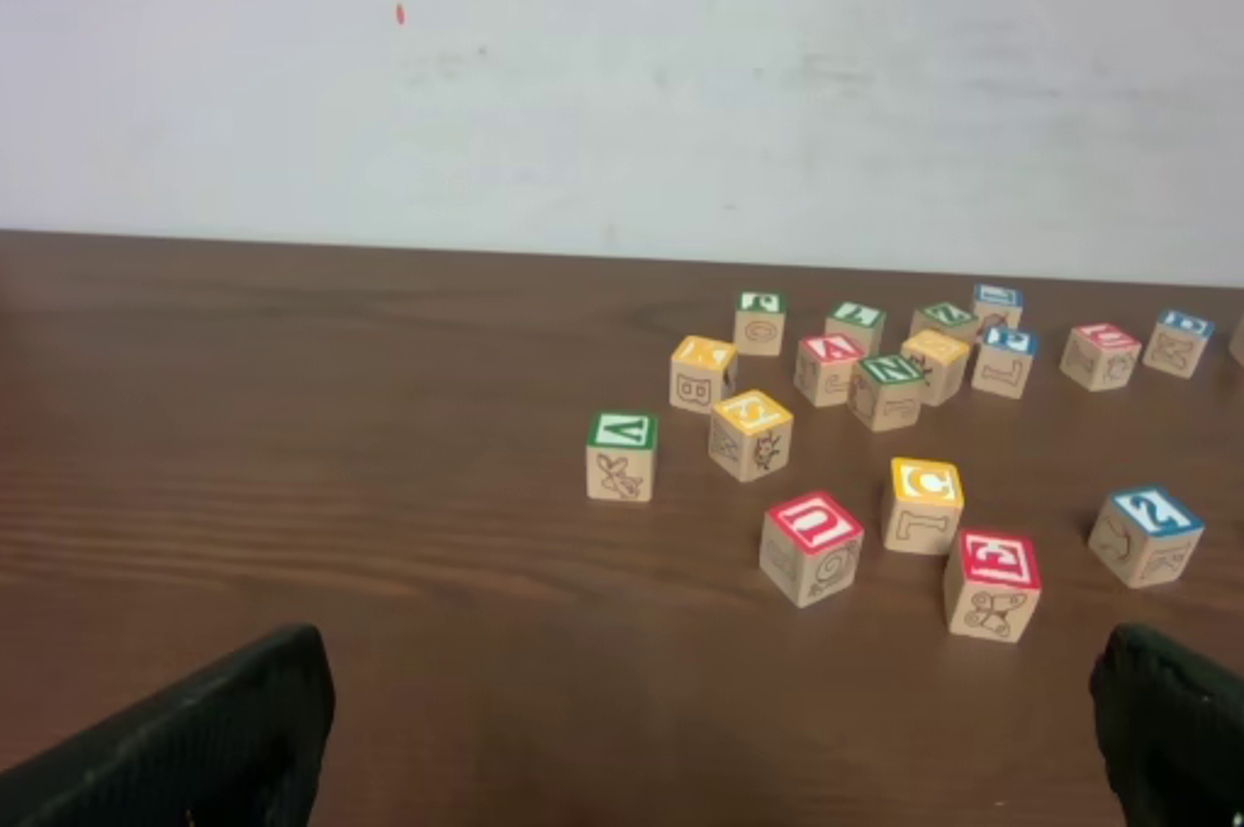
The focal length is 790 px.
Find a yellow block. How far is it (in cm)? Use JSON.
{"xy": [926, 482], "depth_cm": 34.9}
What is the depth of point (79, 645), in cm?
28.9
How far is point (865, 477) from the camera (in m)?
0.40
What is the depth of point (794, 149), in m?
0.58
